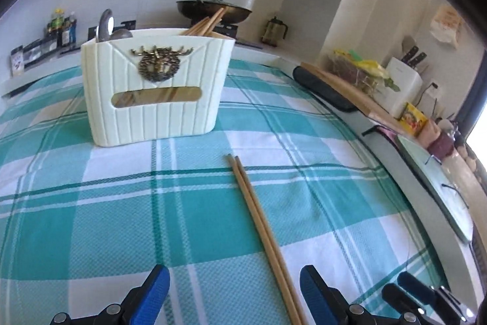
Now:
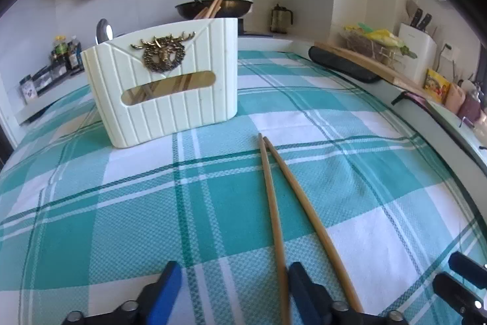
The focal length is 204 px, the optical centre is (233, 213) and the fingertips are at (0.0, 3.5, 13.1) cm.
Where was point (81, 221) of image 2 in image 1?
[60, 216]
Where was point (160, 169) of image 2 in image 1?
[139, 175]
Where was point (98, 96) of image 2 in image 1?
[90, 94]
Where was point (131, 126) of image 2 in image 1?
[115, 127]
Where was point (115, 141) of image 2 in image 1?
[97, 139]
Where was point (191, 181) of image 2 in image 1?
[166, 191]
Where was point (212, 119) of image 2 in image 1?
[190, 132]
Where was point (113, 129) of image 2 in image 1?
[98, 128]
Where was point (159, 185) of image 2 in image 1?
[137, 191]
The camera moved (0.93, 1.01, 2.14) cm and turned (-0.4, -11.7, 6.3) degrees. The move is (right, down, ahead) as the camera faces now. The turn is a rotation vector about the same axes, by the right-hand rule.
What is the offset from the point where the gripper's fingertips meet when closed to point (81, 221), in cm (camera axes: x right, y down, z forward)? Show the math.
In image 1: (60, 216)
Lens distortion: too large to triangulate
Estimated depth ≈ 14.3 cm
Right of the camera ≈ -13.4 cm
Down from the camera ≈ 0.7 cm
Offset = (right, down, depth) - fingertips = (-13.4, 0.7, 14.3) - (0.0, 3.5, 13.1) = (-13.4, -2.8, 1.2) cm
Between the fingers? no
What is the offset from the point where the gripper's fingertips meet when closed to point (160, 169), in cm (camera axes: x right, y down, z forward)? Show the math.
In image 1: (139, 175)
Lens distortion: too large to triangulate
Estimated depth ≈ 17.5 cm
Right of the camera ≈ -6.6 cm
Down from the camera ≈ -4.0 cm
Offset = (right, down, depth) - fingertips = (-6.6, -4.0, 17.5) - (0.0, 3.5, 13.1) = (-6.6, -7.5, 4.4) cm
Between the fingers? no
